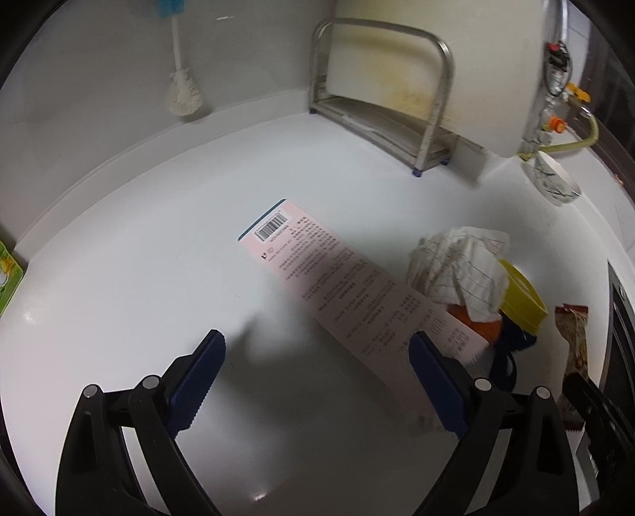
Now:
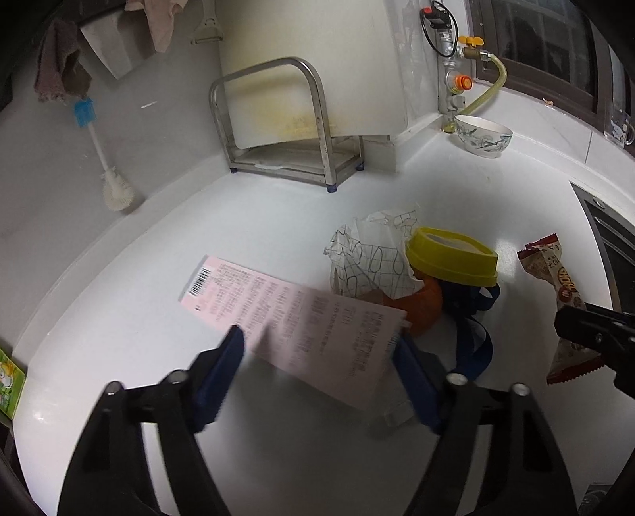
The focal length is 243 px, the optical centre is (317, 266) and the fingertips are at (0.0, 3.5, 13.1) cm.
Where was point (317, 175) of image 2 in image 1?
[408, 154]
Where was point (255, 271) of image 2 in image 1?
[340, 238]
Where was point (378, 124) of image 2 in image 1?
[494, 137]
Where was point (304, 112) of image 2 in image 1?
[421, 90]
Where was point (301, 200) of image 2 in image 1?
[386, 173]
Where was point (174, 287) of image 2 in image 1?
[236, 221]
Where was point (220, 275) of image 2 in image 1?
[298, 228]
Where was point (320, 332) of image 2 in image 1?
[405, 331]
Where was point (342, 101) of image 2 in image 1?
[466, 99]
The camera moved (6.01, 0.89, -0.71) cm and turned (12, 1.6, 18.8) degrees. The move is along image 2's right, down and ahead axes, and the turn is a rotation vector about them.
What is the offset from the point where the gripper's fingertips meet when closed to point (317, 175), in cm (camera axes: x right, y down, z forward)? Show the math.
In image 1: (408, 154)
Lens distortion: too large to triangulate
Depth ≈ 28.1 cm
Right of the camera ≈ -0.1 cm
Down from the camera ≈ -11.0 cm
Offset = (right, down, depth) − fingertips = (-0.1, -11.0, 28.1) − (0.0, 3.5, 13.1) = (-0.1, -14.5, 15.0) cm
Is that point where the fingertips would close? no
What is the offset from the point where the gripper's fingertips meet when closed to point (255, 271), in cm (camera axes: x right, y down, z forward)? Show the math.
In image 1: (340, 238)
Lens distortion: small
Corrected for the turn = (340, 238) rotated by (-12, -1.6, -18.8) degrees = (331, 283)
Disparity in x = 331 − 255 = 76 px
Pixels from centre = 331 − 317 = 14 px
Depth = (focal length × move right − pixels from centre × move ahead) / disparity = (243 × 6.01 − 14 × (-0.71)) / 76 = (1460.43 − (-9.94)) / 76 = 1470.37 / 76 = 19.3 cm
Right of the camera ≈ -5.1 cm
Down from the camera ≈ 0.4 cm
Offset = (right, down, depth) − fingertips = (-5.1, 0.4, 19.3) − (0.0, 3.5, 13.1) = (-5.1, -3.1, 6.2) cm
Is that point where the fingertips would close? no
